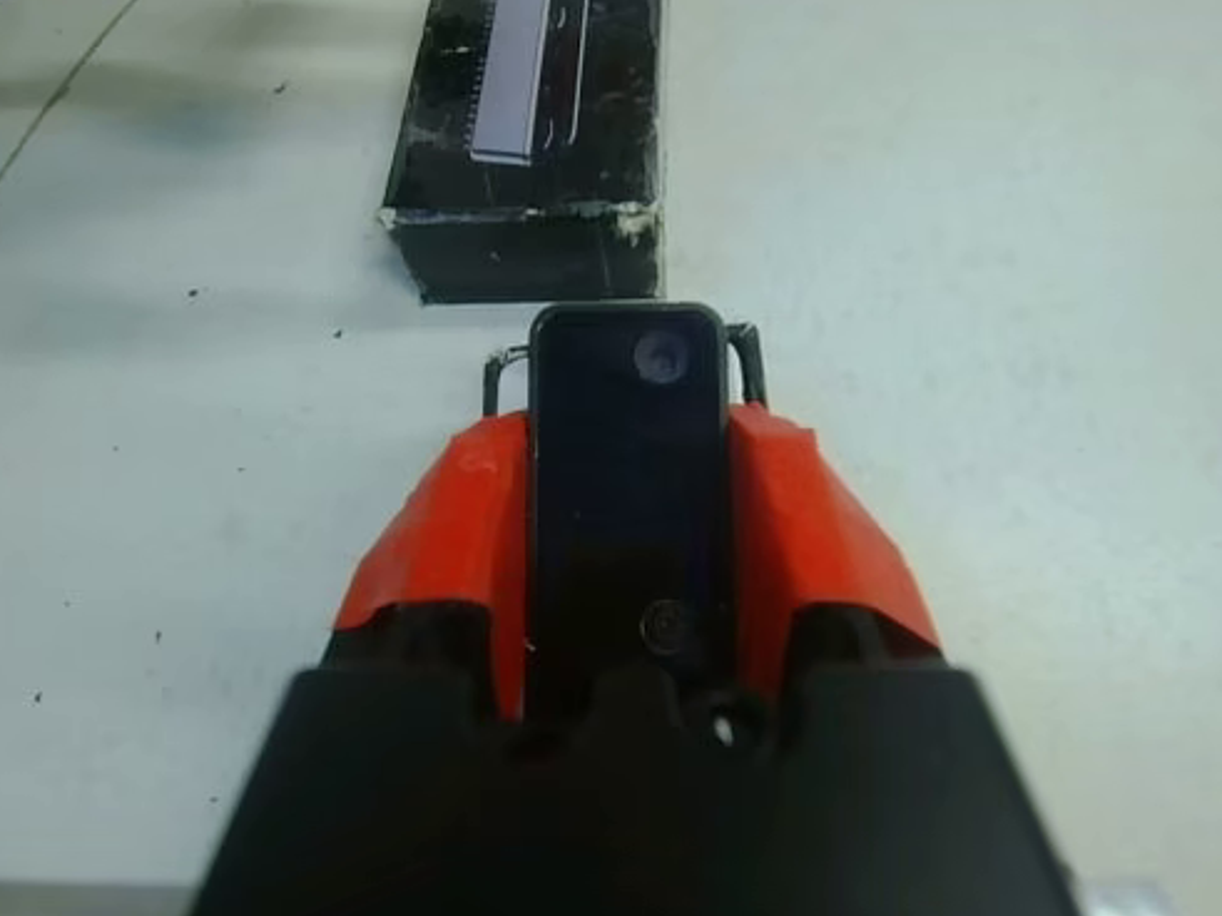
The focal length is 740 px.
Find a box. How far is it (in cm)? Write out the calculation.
Pixel: (526, 172)
Opposite edges: (411, 89), (655, 89)
Span in the image = 655 − 411 = 244 px
Real span ≈ 5.2 cm
Depth = focal length × real span ÷ span in the image = 740 × 5.2 ÷ 244 = 15.8 cm
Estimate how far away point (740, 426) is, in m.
0.109
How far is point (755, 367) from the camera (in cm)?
14.4
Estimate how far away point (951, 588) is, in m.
0.132
